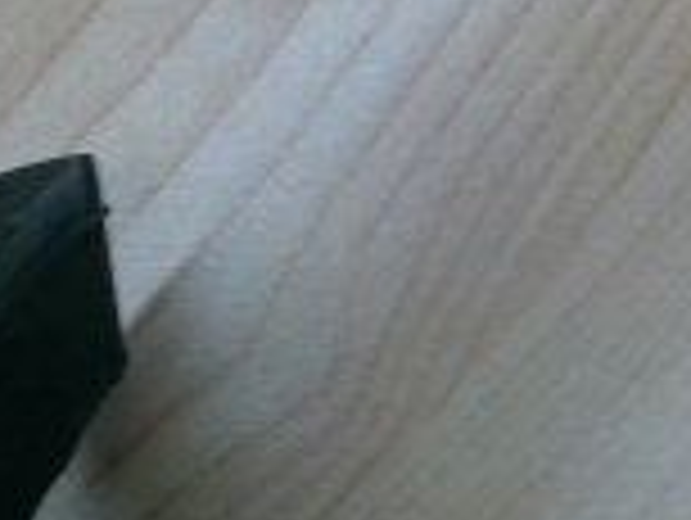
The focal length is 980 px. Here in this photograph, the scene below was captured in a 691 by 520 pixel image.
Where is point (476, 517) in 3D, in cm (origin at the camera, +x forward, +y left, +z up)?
(9.4, -1.3, -2.5)

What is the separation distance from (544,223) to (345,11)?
0.116 ft

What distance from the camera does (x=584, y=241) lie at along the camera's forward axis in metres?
0.10

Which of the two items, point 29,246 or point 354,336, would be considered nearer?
point 29,246

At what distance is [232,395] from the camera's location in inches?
3.97

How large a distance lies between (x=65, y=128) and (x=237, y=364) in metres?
0.04

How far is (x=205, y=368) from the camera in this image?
10.2 cm

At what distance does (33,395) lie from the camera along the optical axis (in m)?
0.08

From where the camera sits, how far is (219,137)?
11.2 cm

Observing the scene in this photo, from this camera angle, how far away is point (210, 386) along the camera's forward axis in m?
0.10

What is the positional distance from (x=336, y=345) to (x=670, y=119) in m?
0.04

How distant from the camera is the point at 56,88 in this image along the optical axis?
11.6 cm

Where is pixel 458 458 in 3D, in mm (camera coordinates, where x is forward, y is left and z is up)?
(96, -11, -19)

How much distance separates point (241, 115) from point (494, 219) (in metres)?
0.03

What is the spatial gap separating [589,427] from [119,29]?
7.0 centimetres

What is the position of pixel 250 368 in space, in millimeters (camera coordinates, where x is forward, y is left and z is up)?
(102, 9, -11)

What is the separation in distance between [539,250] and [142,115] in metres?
0.05

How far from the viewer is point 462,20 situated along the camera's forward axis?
0.11 m

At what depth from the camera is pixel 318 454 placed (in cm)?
9.8

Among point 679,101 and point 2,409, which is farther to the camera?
point 679,101
